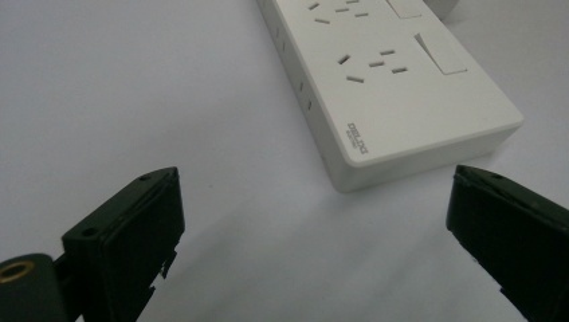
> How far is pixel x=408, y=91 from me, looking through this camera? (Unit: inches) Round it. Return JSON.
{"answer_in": 5}
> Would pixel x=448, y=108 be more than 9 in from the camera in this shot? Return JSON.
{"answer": false}
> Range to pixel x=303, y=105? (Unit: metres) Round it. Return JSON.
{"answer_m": 0.15}
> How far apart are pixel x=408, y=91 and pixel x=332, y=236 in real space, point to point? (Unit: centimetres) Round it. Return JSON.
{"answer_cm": 7}
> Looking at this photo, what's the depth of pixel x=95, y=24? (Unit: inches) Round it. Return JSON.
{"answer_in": 7}
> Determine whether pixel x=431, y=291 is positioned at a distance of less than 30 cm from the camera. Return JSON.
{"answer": true}
